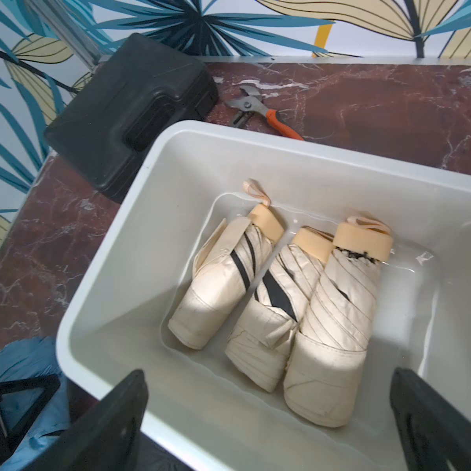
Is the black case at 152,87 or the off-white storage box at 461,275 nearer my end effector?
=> The off-white storage box
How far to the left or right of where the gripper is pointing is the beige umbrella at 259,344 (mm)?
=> Left 13 millimetres
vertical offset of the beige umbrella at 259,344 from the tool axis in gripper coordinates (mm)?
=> Down 129 millimetres
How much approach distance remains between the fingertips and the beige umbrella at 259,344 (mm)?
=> Approx. 132 millimetres
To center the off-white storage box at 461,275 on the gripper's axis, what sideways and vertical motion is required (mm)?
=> Right 145 millimetres, down 31 millimetres
